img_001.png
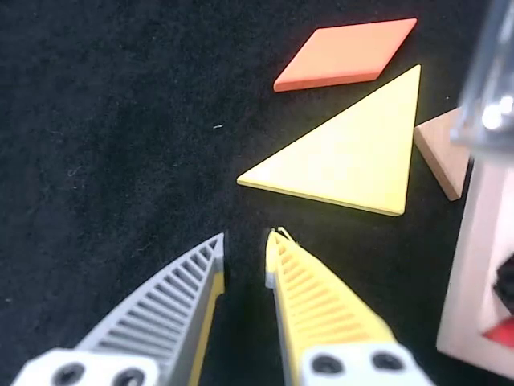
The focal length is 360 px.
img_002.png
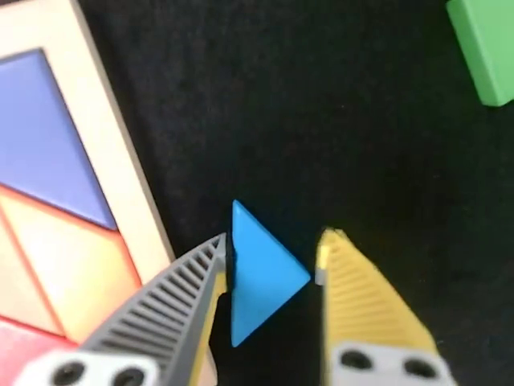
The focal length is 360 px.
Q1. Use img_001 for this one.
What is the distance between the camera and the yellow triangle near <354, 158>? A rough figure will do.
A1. From where the picture was taken, the yellow triangle near <354, 158> is about 15 cm away.

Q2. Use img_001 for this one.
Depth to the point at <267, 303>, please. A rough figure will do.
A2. The camera depth at the point at <267, 303> is 14 cm.

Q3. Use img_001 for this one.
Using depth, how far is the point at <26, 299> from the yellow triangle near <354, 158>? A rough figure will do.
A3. The distance of the point at <26, 299> from the yellow triangle near <354, 158> is about 13 cm.

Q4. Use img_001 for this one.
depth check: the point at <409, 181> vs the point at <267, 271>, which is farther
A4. Of the point at <409, 181> and the point at <267, 271>, the more distant from the viewpoint is the point at <409, 181>.

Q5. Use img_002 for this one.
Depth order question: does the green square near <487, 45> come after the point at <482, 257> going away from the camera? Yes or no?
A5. no

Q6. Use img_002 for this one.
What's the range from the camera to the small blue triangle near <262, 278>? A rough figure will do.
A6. The small blue triangle near <262, 278> sits 11 cm from the camera.

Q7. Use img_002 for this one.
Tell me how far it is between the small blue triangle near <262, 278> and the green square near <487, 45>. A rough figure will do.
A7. The Euclidean distance from the small blue triangle near <262, 278> to the green square near <487, 45> measures 9 cm.

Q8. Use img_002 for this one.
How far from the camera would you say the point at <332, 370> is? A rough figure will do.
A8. The point at <332, 370> has a depth from the camera of 7 cm.

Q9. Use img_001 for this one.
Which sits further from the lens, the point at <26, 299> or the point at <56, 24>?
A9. Of the pair the point at <56, 24> and the point at <26, 299>, the one farther out is the point at <56, 24>.

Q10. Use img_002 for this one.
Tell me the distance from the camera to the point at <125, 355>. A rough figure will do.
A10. The distance between the camera and the point at <125, 355> comes out to 7 cm.

